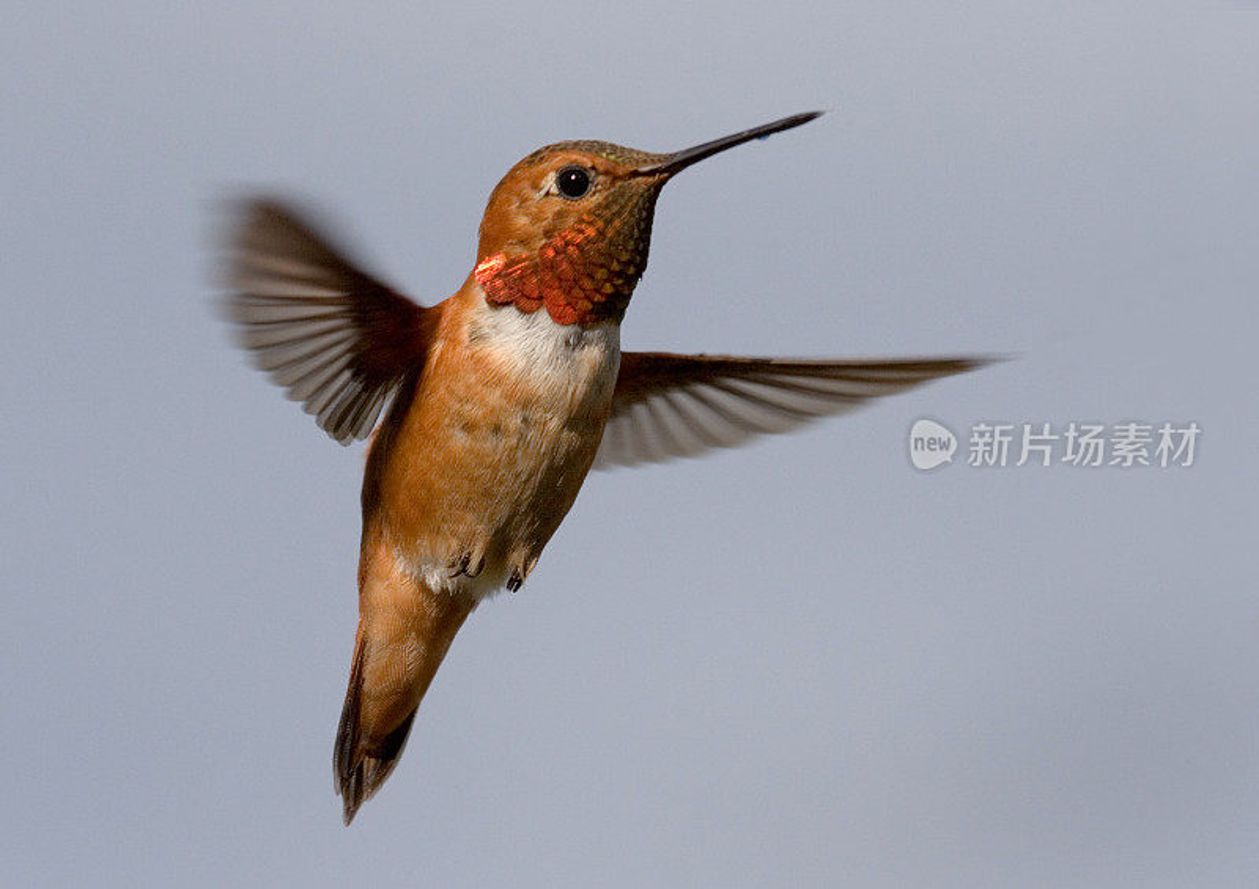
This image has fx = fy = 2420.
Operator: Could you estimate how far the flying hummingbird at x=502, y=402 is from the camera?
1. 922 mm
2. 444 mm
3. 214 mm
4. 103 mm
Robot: 3
